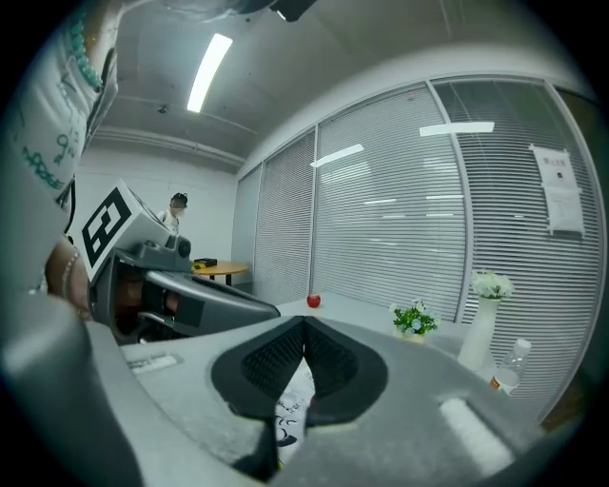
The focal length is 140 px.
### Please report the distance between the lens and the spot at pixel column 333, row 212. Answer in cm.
115cm.

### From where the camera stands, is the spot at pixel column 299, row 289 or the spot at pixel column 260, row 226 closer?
The spot at pixel column 299, row 289.

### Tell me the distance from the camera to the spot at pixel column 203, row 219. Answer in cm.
252cm.

